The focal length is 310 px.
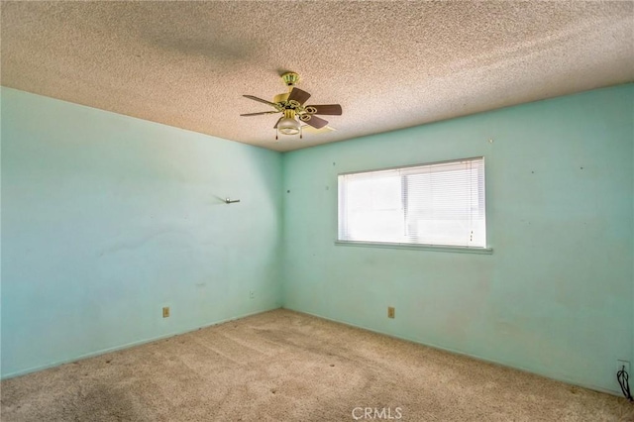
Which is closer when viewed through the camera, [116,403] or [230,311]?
[116,403]

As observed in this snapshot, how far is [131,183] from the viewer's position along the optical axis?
3.26 meters

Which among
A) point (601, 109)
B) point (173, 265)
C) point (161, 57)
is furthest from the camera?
point (173, 265)

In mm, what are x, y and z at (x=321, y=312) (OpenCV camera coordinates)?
(61, 1390, 4270)

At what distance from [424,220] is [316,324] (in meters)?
1.87

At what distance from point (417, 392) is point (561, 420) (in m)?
0.90

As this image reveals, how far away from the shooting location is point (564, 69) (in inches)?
86.1

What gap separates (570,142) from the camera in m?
2.60

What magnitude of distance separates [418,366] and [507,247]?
1360mm

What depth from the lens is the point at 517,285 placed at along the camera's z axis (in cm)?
281

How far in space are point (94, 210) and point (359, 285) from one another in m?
2.97

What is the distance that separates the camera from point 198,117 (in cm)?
322

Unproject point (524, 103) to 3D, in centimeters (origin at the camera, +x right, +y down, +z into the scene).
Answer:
(186, -97, 280)

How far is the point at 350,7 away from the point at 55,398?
10.6ft

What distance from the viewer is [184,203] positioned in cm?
370

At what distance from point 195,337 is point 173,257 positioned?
932 mm

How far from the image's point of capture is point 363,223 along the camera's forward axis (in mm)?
3955

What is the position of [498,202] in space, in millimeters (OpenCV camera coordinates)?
(1708, -79, 2932)

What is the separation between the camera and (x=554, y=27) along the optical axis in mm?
1709

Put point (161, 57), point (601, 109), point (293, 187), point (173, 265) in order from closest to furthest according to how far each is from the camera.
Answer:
point (161, 57) < point (601, 109) < point (173, 265) < point (293, 187)

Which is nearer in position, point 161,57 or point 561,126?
point 161,57

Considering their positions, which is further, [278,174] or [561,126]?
[278,174]

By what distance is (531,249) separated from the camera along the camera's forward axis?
276cm
